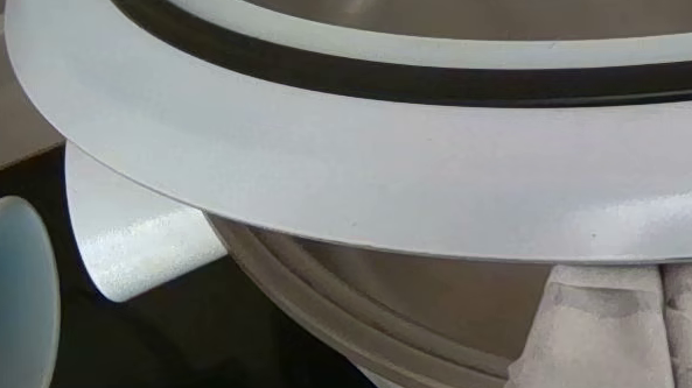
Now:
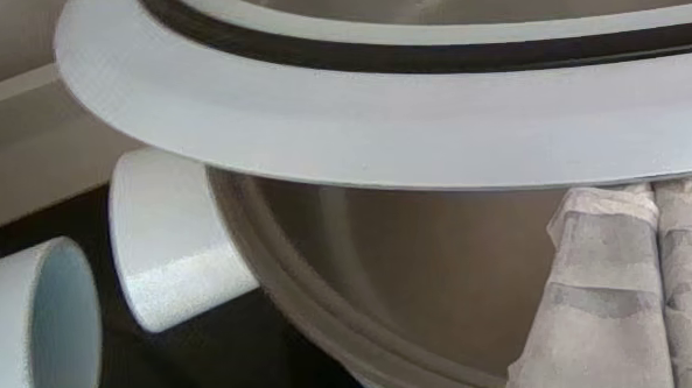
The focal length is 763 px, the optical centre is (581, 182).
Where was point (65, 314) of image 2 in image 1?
[19, 281]
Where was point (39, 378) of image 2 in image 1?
out of view
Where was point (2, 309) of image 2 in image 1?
out of view
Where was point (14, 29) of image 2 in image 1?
out of view
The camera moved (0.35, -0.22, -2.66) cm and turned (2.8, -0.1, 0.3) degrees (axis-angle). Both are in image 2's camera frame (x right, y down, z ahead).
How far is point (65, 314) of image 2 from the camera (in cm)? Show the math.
Match in image 1: (19, 281)
Lens distortion: small
With the camera's turn undone = (19, 281) rotated by (-2.8, 0.1, -0.3) degrees = (17, 322)
Disparity in x = 17 - 65 = -48 px
Pixels from centre = 17 - 581 = -564 px
Depth = (focal length * move right - pixels from centre * move ahead) / disparity = (763 * 0.35 - (-564) * (-2.66)) / (-48) = (267.05 - 1500.24) / (-48) = -1233.19 / (-48) = 25.7 cm
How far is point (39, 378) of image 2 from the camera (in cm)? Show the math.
Match in image 1: out of view, so can't triangulate
Depth ~ 23.5 cm
